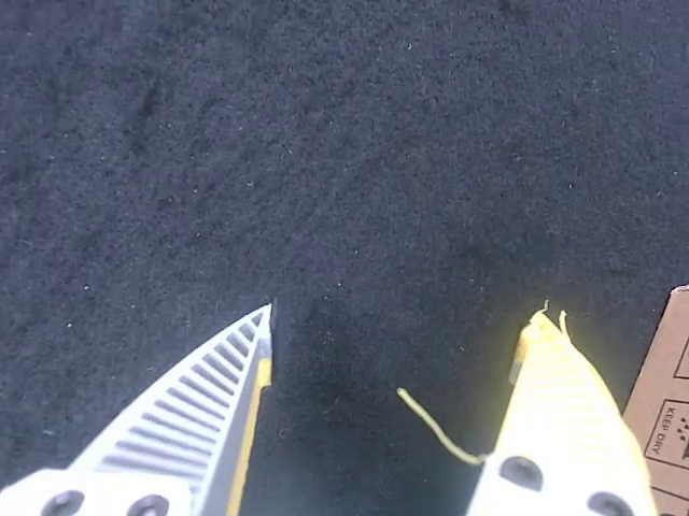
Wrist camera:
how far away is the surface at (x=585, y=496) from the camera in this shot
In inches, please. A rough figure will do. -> 3 in.
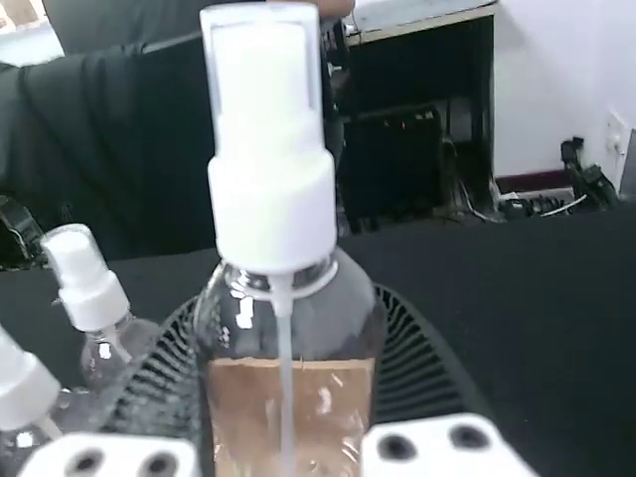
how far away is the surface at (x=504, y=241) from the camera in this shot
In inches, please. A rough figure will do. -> 13 in.
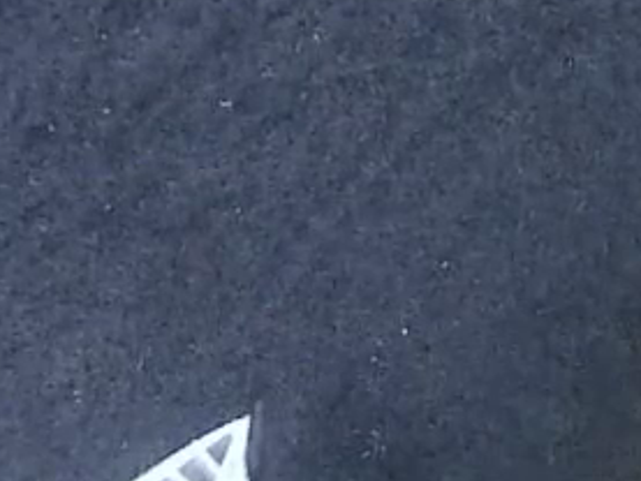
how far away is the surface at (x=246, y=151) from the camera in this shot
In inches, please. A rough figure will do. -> 7 in.
